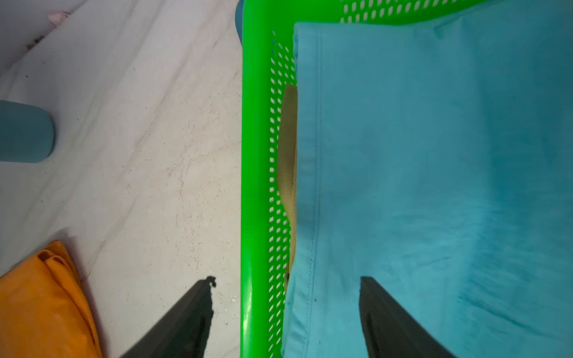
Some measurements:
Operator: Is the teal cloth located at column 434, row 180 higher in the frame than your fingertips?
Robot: yes
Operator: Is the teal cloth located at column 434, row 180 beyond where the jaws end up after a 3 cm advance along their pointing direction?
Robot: yes
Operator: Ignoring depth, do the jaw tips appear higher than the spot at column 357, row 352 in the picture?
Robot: yes
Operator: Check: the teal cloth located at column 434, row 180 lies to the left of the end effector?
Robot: no
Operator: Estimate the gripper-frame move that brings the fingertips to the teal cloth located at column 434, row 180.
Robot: right: 9.9 cm, up: 2.7 cm and forward: 5.5 cm
